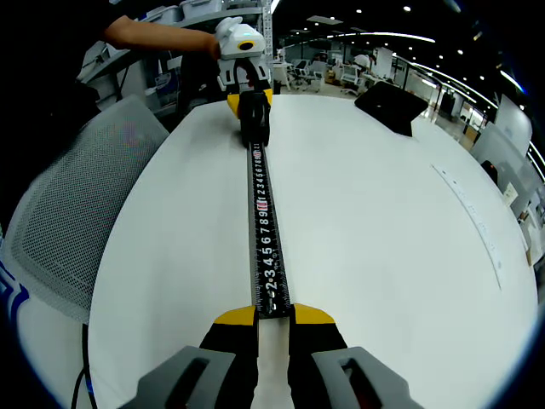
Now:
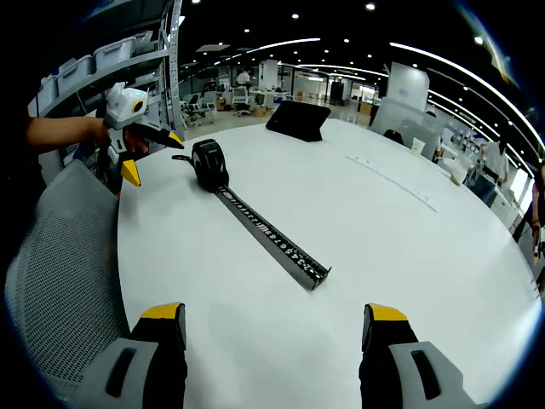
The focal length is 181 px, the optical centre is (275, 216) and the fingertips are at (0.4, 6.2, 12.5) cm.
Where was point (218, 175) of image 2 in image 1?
[258, 129]
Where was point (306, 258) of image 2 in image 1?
[279, 273]
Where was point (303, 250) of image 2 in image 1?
[283, 260]
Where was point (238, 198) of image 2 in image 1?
[265, 160]
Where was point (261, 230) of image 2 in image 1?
[256, 207]
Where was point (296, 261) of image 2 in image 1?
[264, 269]
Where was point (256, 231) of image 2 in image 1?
[252, 206]
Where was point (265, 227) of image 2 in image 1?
[265, 206]
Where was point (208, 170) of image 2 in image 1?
[249, 121]
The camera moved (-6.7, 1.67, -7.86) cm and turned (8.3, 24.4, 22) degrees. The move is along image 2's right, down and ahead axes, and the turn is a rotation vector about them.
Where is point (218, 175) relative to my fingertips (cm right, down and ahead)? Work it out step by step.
Match in image 1: (258, 129)
Lens distortion: small
Corrected for the turn = (258, 129) rotated by (-8.3, -24.4, -22) degrees = (144, 176)
Shift in x = 144 - 218 = -74 px
Pixels from centre = 144 - 275 = -131 px
Depth = (focal length · move right - pixels from centre · move ahead) / shift = (181 · (-6.7) - (-131) · (-7.86)) / (-74) = (-1212.7 - 1029.66) / (-74) = -2242.36 / (-74) = 30.3 cm
Right of the camera ≈ -10.0 cm
Down from the camera ≈ -7.4 cm
Offset = (right, down, depth) - fingertips = (-10.0, -7.4, 30.3) - (0.4, 6.2, 12.5) = (-10.4, -13.6, 17.8) cm
Between the fingers? no
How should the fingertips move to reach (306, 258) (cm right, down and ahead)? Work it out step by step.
Match in image 1: (279, 273)
Lens distortion: small
Corrected for the turn = (279, 273) rotated by (-8.3, -24.4, -22) degrees = (228, 317)
Shift in x = 228 - 306 = -78 px
Pixels from centre = 228 - 275 = -47 px
Depth = (focal length · move right - pixels from centre · move ahead) / shift = (181 · (-6.7) - (-47) · (-7.86)) / (-78) = (-1212.7 - 369.42) / (-78) = -1582.12 / (-78) = 20.3 cm
Right of the camera ≈ 3.6 cm
Down from the camera ≈ 4.8 cm
Offset = (right, down, depth) - fingertips = (3.6, 4.8, 20.3) - (0.4, 6.2, 12.5) = (3.2, -1.4, 7.8) cm
Between the fingers? no
